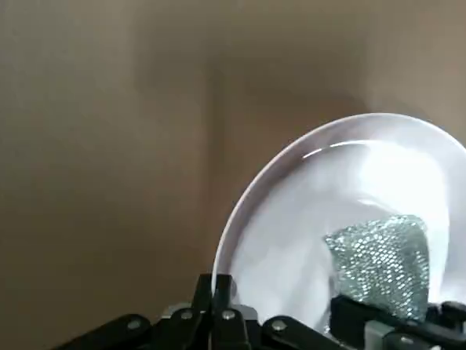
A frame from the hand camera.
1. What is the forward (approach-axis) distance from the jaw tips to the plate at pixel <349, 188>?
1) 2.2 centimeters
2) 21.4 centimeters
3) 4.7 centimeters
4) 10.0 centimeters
1
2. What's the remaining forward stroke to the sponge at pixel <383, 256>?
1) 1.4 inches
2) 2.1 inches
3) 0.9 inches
3
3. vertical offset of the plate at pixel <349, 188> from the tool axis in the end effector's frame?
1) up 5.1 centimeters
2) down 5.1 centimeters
1
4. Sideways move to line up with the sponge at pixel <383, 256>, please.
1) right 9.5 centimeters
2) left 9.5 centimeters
1
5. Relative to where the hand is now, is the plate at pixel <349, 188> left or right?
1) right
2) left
1
